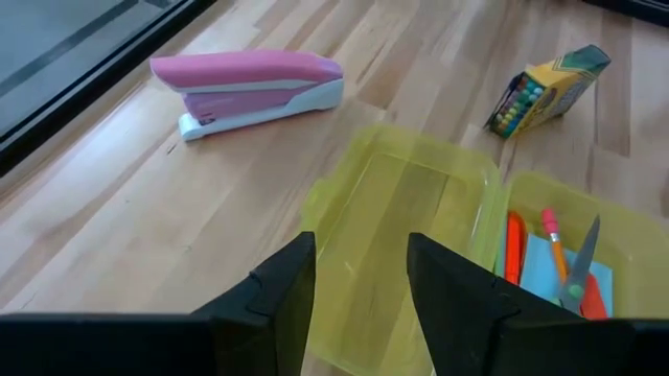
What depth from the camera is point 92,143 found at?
1.079ft

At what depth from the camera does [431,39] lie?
0.462 meters

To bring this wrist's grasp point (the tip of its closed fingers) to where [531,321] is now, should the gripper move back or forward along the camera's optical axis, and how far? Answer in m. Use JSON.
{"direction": "back", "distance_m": 0.053}

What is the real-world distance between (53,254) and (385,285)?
0.895ft

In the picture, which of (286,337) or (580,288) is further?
(580,288)

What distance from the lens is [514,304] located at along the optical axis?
6.3 cm

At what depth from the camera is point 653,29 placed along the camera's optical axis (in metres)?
0.526

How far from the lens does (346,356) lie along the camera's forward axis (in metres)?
0.255

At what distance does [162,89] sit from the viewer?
1.223 ft

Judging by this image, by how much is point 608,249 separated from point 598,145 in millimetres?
134

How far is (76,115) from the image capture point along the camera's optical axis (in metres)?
0.344

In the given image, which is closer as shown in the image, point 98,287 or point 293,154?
point 98,287

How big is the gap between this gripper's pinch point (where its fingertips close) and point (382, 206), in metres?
0.216

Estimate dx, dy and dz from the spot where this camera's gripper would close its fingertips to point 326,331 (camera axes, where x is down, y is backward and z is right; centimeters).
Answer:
(9.0, -15.3, -1.8)

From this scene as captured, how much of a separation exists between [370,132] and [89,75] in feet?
0.999

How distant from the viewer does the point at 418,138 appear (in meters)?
0.370

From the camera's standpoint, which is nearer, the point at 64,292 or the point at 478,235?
the point at 64,292

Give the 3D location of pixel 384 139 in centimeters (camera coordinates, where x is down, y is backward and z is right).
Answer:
(-5.6, -36.5, 5.1)

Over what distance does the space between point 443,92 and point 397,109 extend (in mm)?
69

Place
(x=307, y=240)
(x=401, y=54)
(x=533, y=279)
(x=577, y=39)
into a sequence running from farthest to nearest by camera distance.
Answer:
(x=577, y=39), (x=401, y=54), (x=533, y=279), (x=307, y=240)

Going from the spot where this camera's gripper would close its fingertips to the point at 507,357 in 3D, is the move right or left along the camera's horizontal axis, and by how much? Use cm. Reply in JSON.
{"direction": "right", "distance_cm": 1.9}

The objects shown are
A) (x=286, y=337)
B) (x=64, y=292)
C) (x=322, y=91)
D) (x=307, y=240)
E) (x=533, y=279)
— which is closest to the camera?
(x=286, y=337)

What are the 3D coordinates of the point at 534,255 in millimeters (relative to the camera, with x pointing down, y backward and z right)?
(59, -306, 180)

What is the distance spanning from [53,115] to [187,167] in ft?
0.467

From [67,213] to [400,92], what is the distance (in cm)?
35.8

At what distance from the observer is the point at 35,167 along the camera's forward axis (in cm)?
31.0

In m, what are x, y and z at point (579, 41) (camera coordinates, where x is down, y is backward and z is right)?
(-0.221, -0.493, 0.358)
